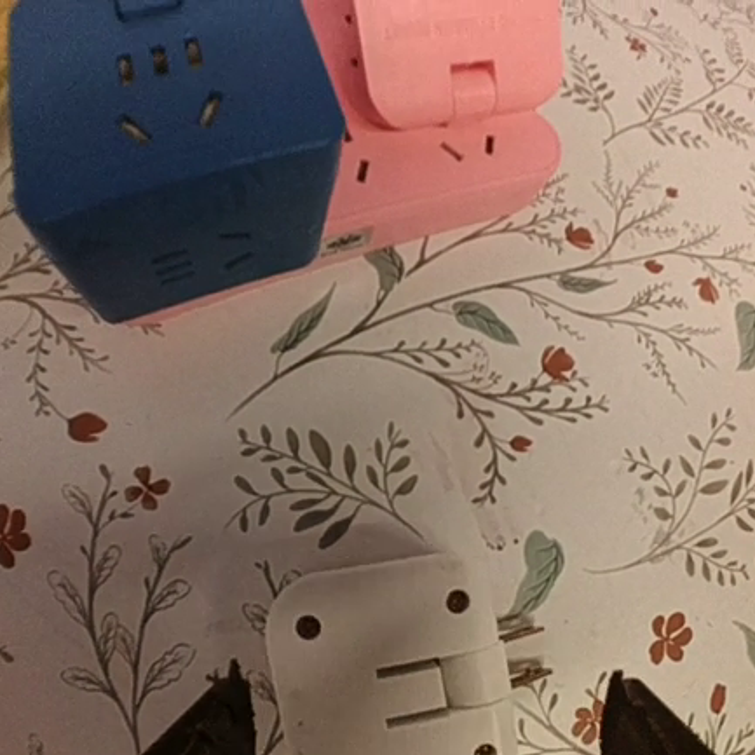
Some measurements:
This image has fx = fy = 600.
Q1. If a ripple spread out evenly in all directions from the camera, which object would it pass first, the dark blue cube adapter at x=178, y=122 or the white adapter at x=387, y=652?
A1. The dark blue cube adapter.

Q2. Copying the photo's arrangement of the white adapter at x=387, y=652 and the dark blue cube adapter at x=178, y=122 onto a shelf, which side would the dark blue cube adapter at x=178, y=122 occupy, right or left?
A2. Left.

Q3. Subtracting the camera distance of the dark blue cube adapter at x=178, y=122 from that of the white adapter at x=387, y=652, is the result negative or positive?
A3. Positive.

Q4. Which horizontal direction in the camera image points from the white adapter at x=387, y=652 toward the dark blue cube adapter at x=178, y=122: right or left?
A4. Left.

